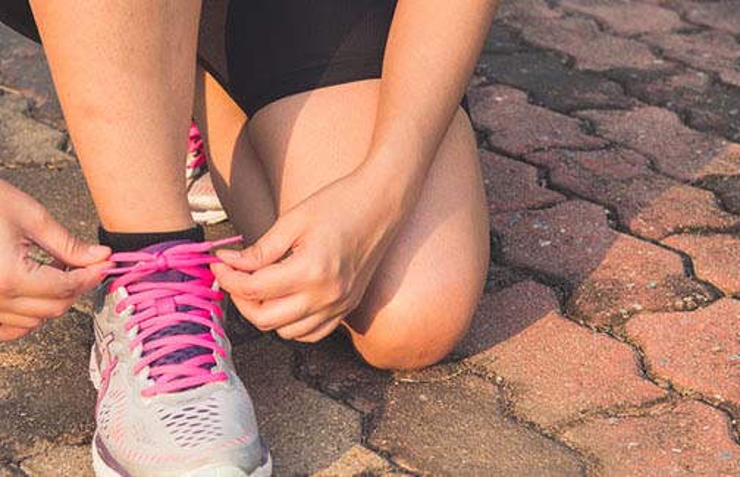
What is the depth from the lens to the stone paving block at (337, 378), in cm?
177.6
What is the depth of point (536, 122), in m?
2.580
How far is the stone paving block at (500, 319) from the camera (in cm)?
192.3
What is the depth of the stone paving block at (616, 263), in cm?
206.4
